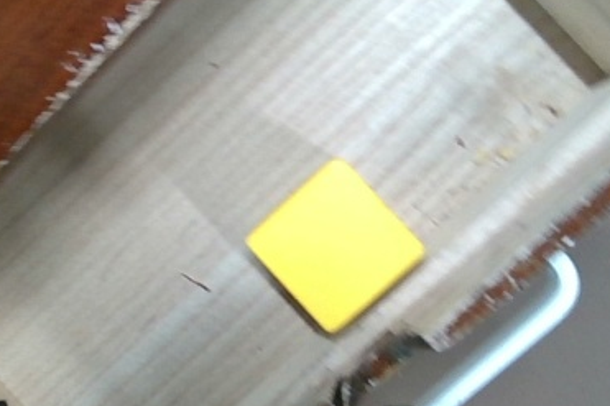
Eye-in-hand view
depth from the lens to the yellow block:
243 millimeters
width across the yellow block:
49 millimeters
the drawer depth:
283 millimeters
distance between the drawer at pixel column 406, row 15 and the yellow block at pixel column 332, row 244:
113 millimeters
